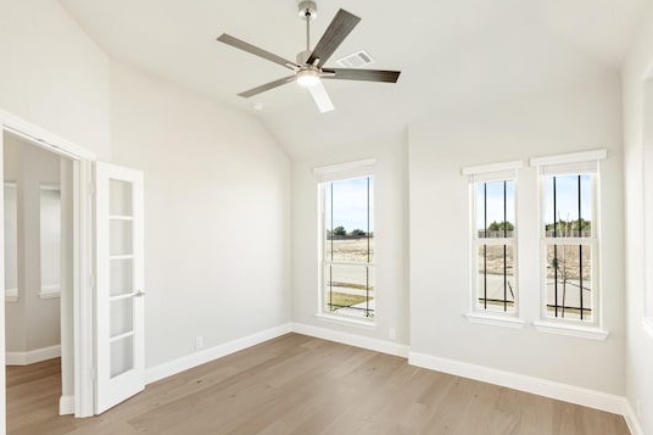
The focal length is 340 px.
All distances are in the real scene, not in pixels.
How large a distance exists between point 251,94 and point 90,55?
1463 millimetres

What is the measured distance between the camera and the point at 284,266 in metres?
5.21

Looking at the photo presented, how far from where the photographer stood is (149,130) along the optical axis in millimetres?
3487

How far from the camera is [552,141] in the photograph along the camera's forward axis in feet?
10.7

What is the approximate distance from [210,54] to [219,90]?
774mm

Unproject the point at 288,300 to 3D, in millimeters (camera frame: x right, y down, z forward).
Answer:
(-610, 1299, 5230)

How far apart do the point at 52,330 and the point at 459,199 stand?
204 inches

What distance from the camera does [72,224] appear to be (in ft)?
9.25

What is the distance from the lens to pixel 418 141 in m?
4.01

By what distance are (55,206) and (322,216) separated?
3664mm

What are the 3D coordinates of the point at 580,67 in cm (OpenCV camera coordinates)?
(216, -128, 301)

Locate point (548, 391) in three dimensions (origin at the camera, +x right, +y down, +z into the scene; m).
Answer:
(2.04, 1.61, 3.15)

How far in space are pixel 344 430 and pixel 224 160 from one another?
3.30 metres

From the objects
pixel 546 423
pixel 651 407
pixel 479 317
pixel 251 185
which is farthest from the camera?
pixel 251 185

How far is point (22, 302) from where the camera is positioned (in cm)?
392

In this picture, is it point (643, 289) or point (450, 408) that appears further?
point (450, 408)

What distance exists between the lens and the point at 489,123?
11.7 ft

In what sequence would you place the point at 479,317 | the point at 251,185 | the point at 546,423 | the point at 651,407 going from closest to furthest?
the point at 651,407 < the point at 546,423 < the point at 479,317 < the point at 251,185

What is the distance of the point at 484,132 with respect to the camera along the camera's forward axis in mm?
3609

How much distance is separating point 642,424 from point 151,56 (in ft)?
16.1

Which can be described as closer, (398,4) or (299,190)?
(398,4)

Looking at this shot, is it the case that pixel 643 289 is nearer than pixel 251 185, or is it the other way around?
pixel 643 289

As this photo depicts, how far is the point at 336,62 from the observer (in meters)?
3.30
